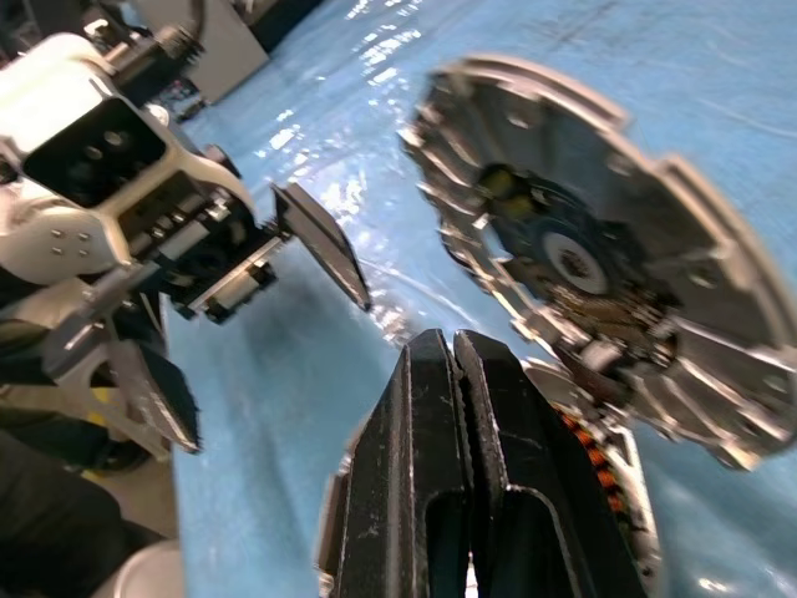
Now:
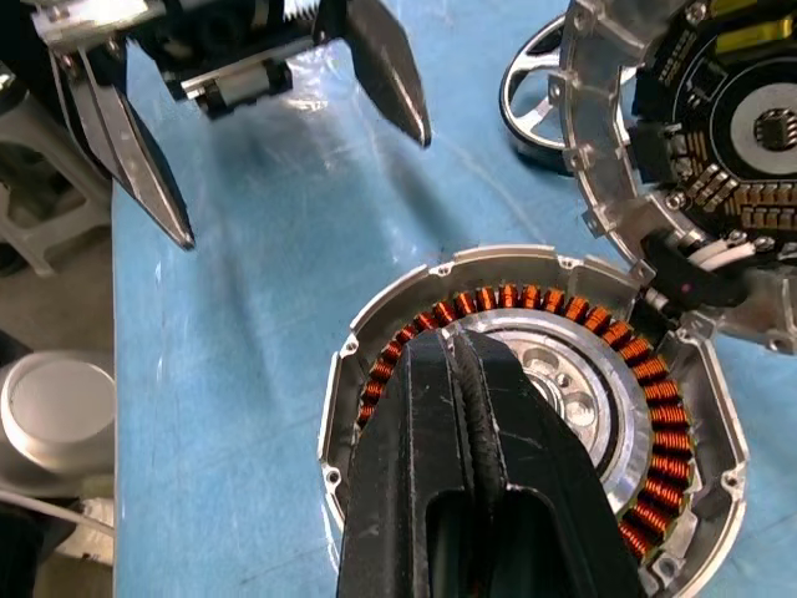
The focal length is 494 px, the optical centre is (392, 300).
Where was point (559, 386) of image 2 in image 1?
hidden
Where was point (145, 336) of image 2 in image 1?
[200, 523]
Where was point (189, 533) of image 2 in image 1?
out of view
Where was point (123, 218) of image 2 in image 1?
hidden
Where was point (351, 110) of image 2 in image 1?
hidden
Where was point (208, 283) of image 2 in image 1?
[243, 461]
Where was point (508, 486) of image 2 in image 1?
on the gripper
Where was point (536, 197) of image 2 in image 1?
[492, 310]
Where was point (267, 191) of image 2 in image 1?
[280, 365]
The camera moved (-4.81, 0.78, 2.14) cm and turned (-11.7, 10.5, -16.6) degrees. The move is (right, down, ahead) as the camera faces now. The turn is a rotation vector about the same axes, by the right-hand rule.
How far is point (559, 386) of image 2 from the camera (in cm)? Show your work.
Match in image 1: hidden, so can't triangulate
Depth ≈ 12.1 cm
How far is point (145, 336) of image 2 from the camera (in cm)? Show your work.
Match in image 1: (200, 523)
Lens distortion: small
Corrected for the turn = (200, 523) rotated by (11.7, -10.5, 16.6) degrees = (57, 349)
Parallax in x = 57 - 145 = -88 px
Pixels from centre = 57 - 392 = -335 px
Depth = (focal length · move right - pixels from centre · move ahead) / parallax = (494 · (-4.81) - (-335) · 2.14) / (-88) = (-2376.14 - (-716.9)) / (-88) = -1659.24 / (-88) = 18.9 cm
